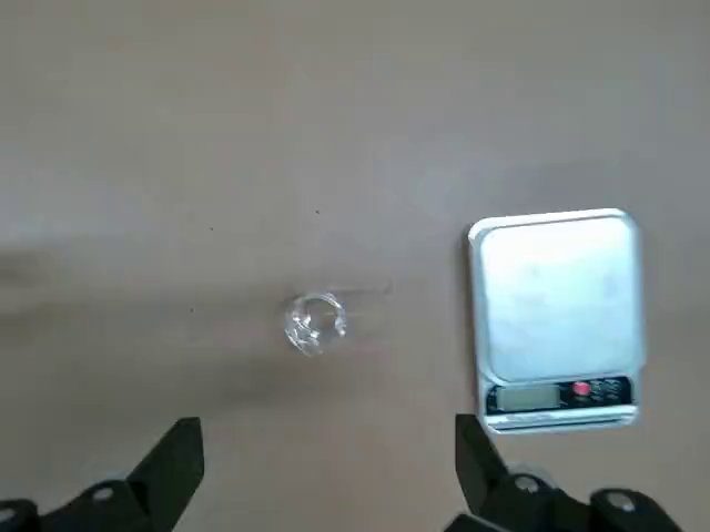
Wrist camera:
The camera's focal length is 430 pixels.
[request] Tell me the distance from the camera to the measuring cup at (x=316, y=324). Round it. Tell me briefly.
[reply] That's 41 cm.
[request] Depth of pixel (x=56, y=380) from the viewer? Round it. Tell me briefly.
[reply] Approximately 42 cm.
[request] Along the viewing direction, how far away is pixel (x=510, y=353)? Round it. Tell me briefly.
[reply] I'd estimate 38 cm.
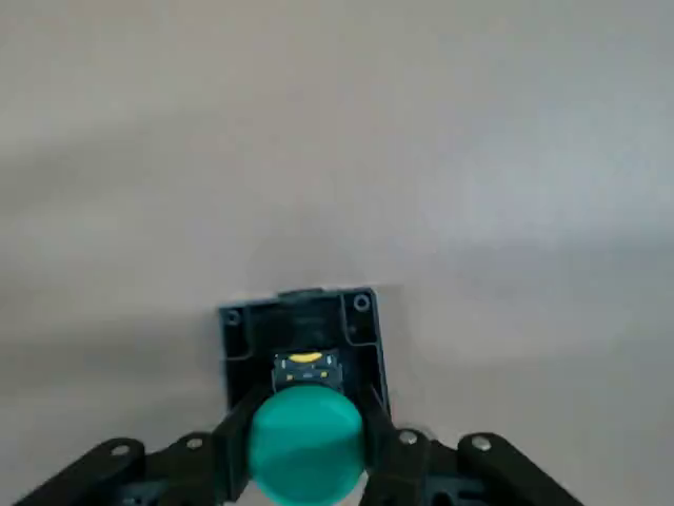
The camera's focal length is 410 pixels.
[request] Tell me the distance from the camera to the green button at (x=306, y=444). Round it. Tell me briefly.
[reply] That's 13 cm.
[request] Depth of pixel (x=214, y=46) from the viewer? Round it. Tell me briefly.
[reply] Approximately 22 cm.
[request] Along the viewing direction, how far away is pixel (x=612, y=308)? Round it. Tell me briefly.
[reply] I'd estimate 20 cm.
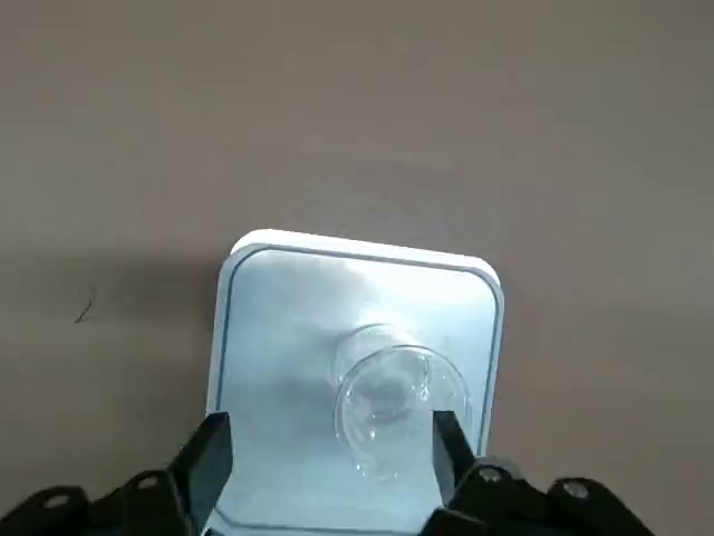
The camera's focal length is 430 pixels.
[request] Tell me the distance from the camera to pixel (x=380, y=424). Round it. Tell me briefly.
[reply] That's 22 cm.
[request] Depth of the white electronic scale at (x=279, y=324) from the viewer? Round it. Tell me briefly.
[reply] Approximately 21 cm.
[request] Along the viewing direction, how far away is pixel (x=12, y=317)? Round it. Tell me briefly.
[reply] I'd estimate 23 cm.
